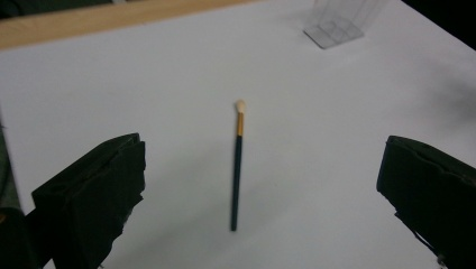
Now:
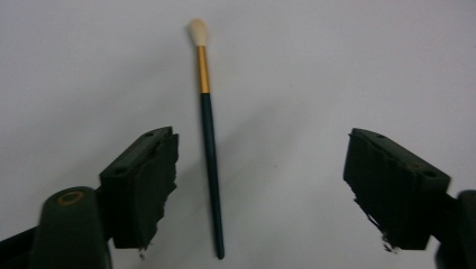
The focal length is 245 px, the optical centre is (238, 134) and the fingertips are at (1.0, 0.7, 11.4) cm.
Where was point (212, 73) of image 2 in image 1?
[245, 127]
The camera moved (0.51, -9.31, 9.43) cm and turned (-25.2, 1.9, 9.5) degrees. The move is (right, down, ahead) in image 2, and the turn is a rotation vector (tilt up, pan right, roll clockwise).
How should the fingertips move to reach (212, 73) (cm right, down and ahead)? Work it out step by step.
In image 1: (245, 127)
Lens distortion: small
With the camera's turn undone = (245, 127) rotated by (25.2, -1.9, -9.5) degrees = (226, 10)
Shift in y = 10 − 73 = -63 px
Pixels from centre = 10 − 134 = -124 px
Depth = (focal length × move down − pixels from centre × move ahead) ÷ shift = (245 × (-9.31) − (-124) × 9.43) ÷ (-63) = (-2280.95 − (-1169.32)) ÷ (-63) = -1111.63 ÷ (-63) = 17.6 cm
Right of the camera = (x − centre x) × depth ÷ focal length = (212 − 238) × 17.6 ÷ 245 = -1.9 cm
Down from the camera = (y − centre y) × depth ÷ focal length = (73 − 134) × 17.6 ÷ 245 = -4.4 cm
Offset = (right, down, depth) − fingertips = (-1.9, -4.4, 17.6) − (1.0, 0.7, 11.4) = (-2.9, -5.1, 6.2) cm
If I closed now, would that point be between the fingertips? no
